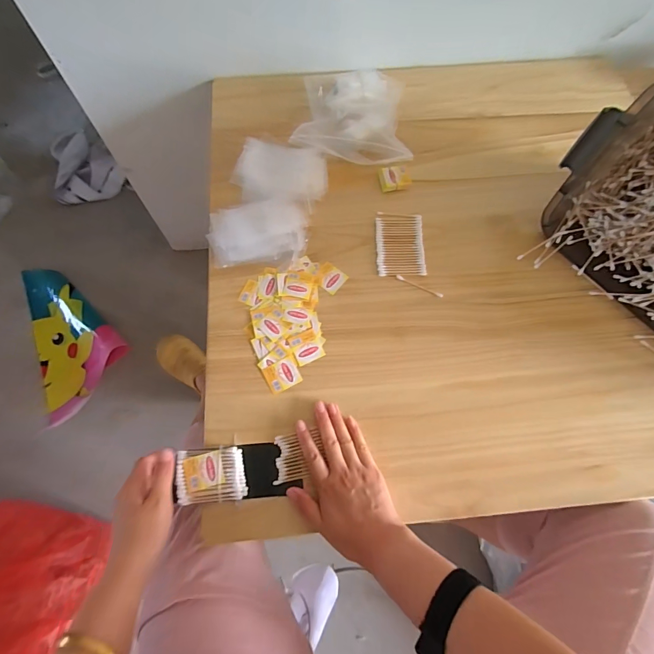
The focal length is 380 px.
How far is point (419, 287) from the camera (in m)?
0.56
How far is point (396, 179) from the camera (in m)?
0.62
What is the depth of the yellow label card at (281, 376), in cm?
50.7
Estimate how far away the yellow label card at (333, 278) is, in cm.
56.4
